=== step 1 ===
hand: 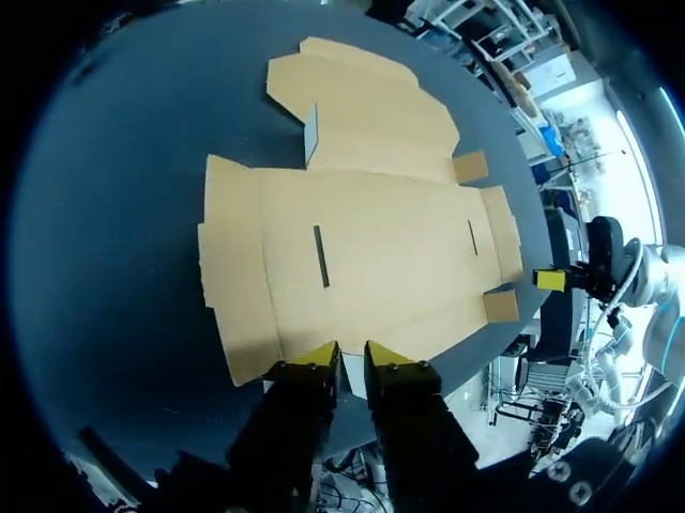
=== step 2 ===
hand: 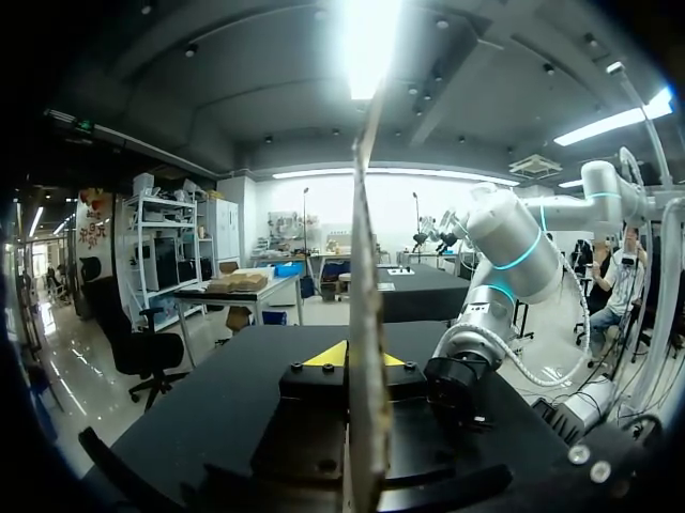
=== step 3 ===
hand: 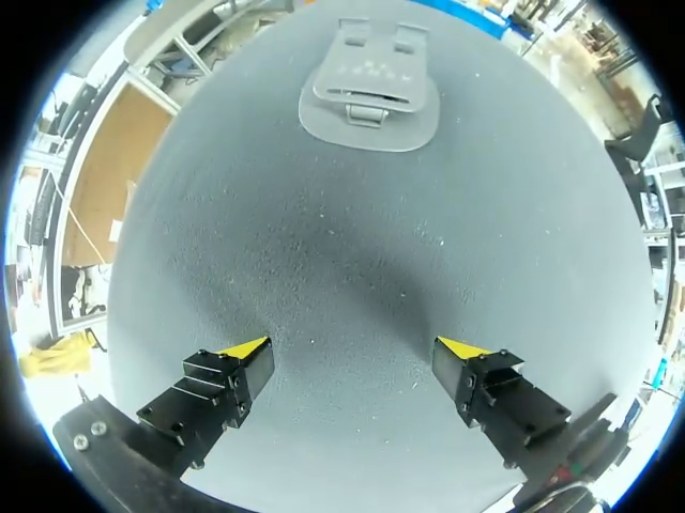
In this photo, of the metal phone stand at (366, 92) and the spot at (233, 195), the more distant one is the spot at (233, 195).
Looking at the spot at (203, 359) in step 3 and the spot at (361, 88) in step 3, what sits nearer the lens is the spot at (203, 359) in step 3.
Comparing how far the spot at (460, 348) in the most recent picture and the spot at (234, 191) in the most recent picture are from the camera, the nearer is the spot at (460, 348) in the most recent picture.
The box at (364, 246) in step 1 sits 0.179 metres from the camera.
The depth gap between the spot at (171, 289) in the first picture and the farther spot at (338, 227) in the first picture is 0.059 metres.
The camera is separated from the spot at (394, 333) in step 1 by 0.182 metres.
